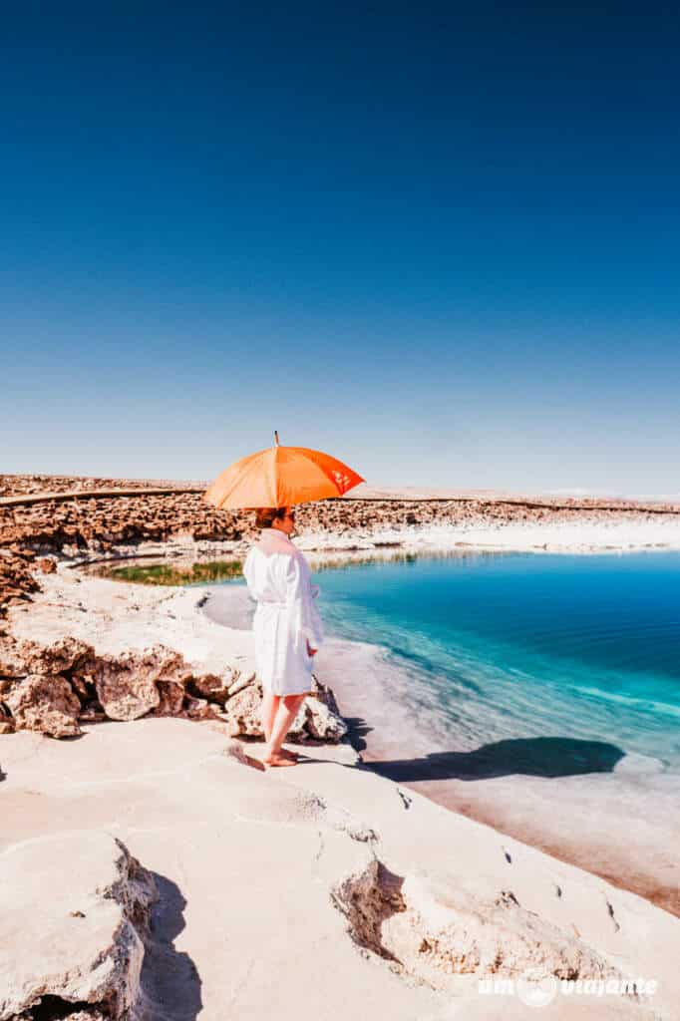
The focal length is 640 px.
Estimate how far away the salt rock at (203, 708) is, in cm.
573.8
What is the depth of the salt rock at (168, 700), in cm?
568.8
